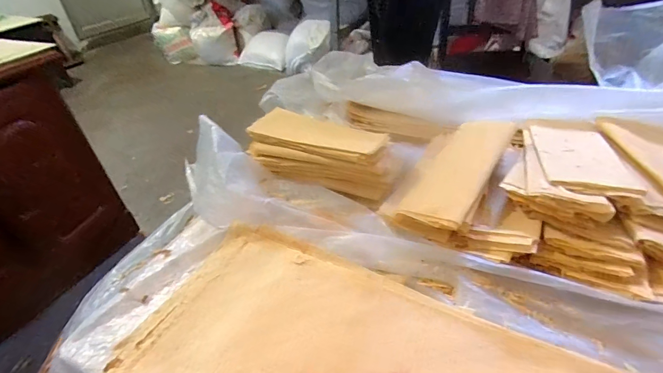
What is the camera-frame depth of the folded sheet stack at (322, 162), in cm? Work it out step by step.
Opposite edges: (246, 128), (396, 175)
Physical size parallel to the image plane ≈ 31.4 cm
Apparent size = √((396 - 246)² + (175 - 128)²) = 157 px
Focal length ≈ 350 px
Depth = focal length × physical size / apparent size = 350 × 31.4 / 157 = 70.0 cm
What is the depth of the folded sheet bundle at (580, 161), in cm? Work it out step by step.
Opposite edges: (529, 128), (645, 192)
Physical size parallel to the image plane ≈ 22.3 cm
Apparent size = √((645 - 529)² + (192 - 128)²) = 132 px
Depth = focal length × physical size / apparent size = 350 × 22.3 / 132 = 59.1 cm
